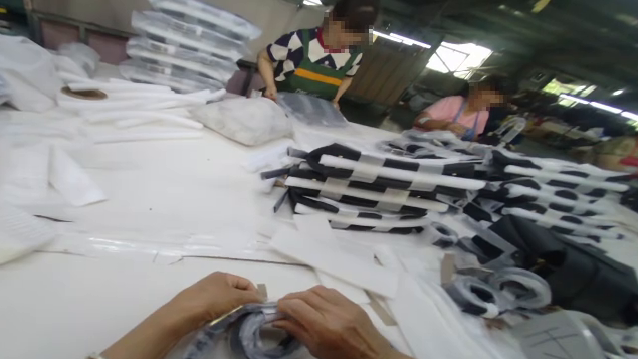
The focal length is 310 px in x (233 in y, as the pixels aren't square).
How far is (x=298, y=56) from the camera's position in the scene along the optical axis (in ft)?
4.762

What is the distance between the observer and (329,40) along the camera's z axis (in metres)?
1.511

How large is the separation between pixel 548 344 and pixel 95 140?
94.3 cm

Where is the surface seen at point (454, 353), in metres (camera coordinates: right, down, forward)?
(0.188, 0.329, 0.459)

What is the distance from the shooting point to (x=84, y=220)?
16.16 inches

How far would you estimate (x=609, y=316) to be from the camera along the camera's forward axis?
2.267 ft

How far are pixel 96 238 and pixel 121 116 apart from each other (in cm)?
54.8

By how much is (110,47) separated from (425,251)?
2.136 meters

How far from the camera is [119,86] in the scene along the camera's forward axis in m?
0.877

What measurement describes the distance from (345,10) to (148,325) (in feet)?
4.690

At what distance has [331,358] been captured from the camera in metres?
0.295

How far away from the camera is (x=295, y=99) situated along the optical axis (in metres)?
1.511

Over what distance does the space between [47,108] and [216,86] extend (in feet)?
1.949

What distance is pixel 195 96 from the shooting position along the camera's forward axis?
3.443ft

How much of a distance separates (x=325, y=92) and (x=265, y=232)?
126.6 centimetres

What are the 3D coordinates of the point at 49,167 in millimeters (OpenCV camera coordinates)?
(-467, -32, 457)

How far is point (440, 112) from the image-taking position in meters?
2.245

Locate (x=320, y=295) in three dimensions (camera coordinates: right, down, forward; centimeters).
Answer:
(0.0, 17.3, 34.0)
